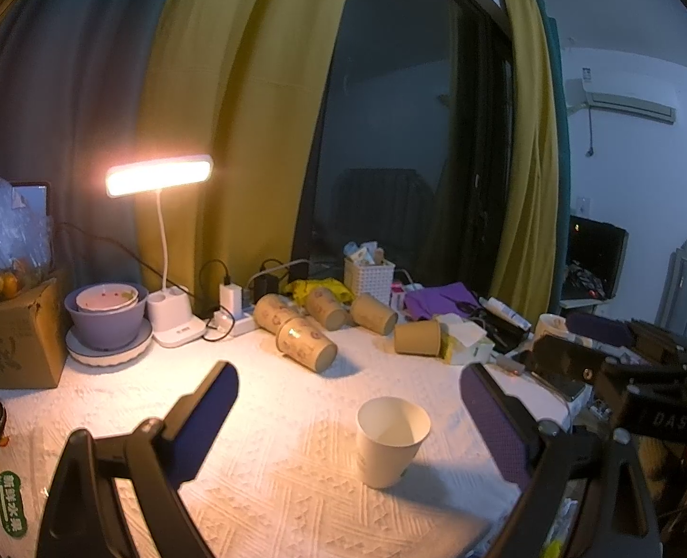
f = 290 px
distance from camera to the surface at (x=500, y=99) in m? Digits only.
1.064

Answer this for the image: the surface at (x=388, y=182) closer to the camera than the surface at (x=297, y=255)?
Nope.

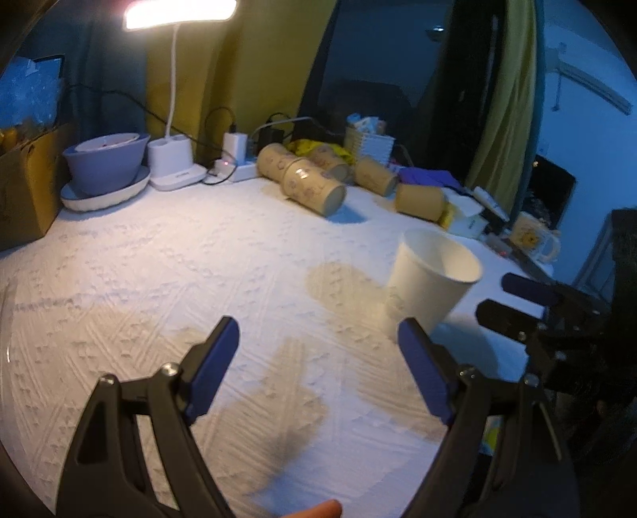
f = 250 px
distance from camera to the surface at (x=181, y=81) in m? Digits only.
0.299

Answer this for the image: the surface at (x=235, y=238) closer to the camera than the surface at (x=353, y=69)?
Yep.

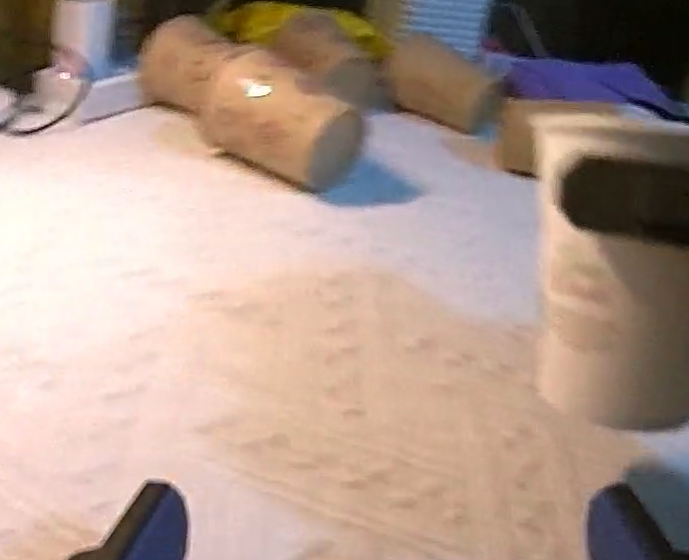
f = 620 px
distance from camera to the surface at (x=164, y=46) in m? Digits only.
0.418

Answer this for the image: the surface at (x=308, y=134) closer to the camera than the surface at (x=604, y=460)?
Nope.

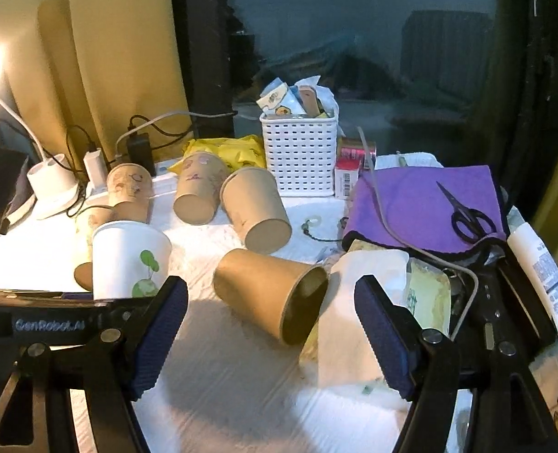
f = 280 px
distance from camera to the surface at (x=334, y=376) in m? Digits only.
0.152

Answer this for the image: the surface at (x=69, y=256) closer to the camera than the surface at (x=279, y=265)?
Nope.

